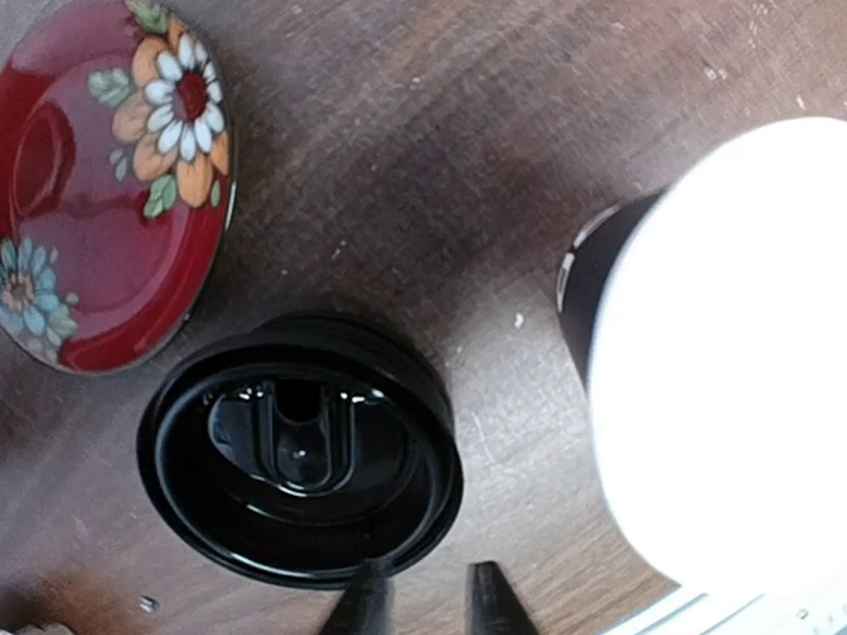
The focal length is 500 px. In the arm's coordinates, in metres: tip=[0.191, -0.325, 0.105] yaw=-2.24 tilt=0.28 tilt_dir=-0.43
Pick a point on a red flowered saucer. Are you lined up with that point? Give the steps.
Red flowered saucer: at (101, 190)
Spot straight below the gripper: (439, 500)
Gap right in the picture ~ -0.142 m
Gap up in the picture ~ 0.094 m
Picture right, in the arm's axes = (cos(yaw), sin(yaw)) = (cos(-2.24), sin(-2.24)) = (-0.620, -0.784)
Picture up, in the arm's axes = (-sin(yaw), cos(yaw)) = (0.784, -0.620)
Move = gap right * picture right + gap up * picture up = -0.142 * (-0.620, -0.784) + 0.094 * (0.784, -0.620) = (0.162, 0.053) m
Goal = tip + move = (0.191, -0.325) + (0.162, 0.053) = (0.353, -0.272) m
Length of the move = sqrt(0.162**2 + 0.053**2) = 0.170 m
Lined up (within 0.02 m)? 0.170 >= 0.02, so no
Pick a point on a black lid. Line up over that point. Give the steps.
Black lid: at (300, 456)
Spot straight below the gripper: (439, 500)
Gap right in the picture ~ -0.041 m
Gap up in the picture ~ 0.007 m
Picture right, in the arm's axes = (cos(yaw), sin(yaw)) = (cos(-2.24), sin(-2.24)) = (-0.620, -0.784)
Picture up, in the arm's axes = (-sin(yaw), cos(yaw)) = (0.784, -0.620)
Move = gap right * picture right + gap up * picture up = -0.041 * (-0.620, -0.784) + 0.007 * (0.784, -0.620) = (0.031, 0.028) m
Goal = tip + move = (0.191, -0.325) + (0.031, 0.028) = (0.222, -0.297) m
Length of the move = sqrt(0.031**2 + 0.028**2) = 0.042 m
Lined up already (within 0.02 m)? 0.042 >= 0.02, so no
